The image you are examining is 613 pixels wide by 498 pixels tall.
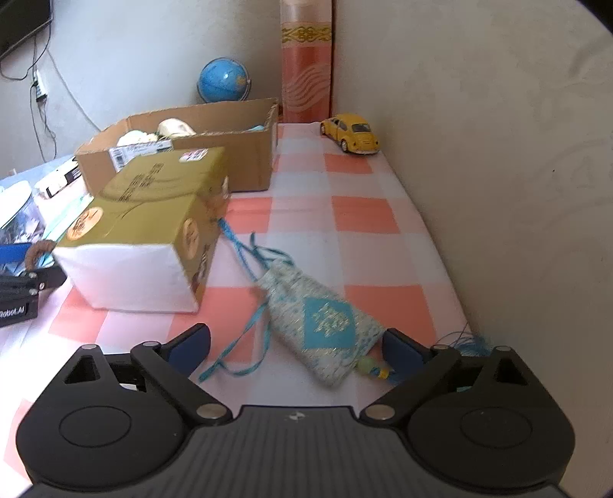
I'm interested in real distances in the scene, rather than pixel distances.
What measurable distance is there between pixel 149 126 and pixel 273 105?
0.188 metres

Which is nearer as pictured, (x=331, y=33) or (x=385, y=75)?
(x=385, y=75)

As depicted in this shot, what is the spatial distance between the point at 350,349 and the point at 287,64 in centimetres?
82.7

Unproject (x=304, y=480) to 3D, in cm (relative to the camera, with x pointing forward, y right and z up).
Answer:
(3.7, 0.1, -3.6)

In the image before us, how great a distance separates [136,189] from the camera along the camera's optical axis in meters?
0.171

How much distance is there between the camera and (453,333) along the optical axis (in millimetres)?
158

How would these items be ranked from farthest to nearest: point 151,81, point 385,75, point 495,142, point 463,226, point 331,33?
point 151,81, point 331,33, point 385,75, point 463,226, point 495,142

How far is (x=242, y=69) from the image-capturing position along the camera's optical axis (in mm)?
885

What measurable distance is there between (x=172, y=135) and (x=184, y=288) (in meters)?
0.240

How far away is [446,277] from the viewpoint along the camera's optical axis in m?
0.195

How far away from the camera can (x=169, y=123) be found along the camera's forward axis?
297 mm

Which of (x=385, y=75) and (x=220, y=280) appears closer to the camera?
(x=220, y=280)

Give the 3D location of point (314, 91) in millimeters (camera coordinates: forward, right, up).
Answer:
(738, 47, 511)

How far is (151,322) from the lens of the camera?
166 millimetres

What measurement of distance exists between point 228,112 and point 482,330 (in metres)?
0.367

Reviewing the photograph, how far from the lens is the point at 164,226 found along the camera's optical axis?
0.468 feet

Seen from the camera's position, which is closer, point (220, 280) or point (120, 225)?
point (120, 225)

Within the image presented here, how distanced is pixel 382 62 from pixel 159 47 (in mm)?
1119

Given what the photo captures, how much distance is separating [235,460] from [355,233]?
204 mm

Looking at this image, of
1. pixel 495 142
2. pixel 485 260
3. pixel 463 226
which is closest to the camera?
pixel 495 142

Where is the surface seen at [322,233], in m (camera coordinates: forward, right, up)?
(0.227, 0.019, 0.024)

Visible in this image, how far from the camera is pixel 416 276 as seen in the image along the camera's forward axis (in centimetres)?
19.5

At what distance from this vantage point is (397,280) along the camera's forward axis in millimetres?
191
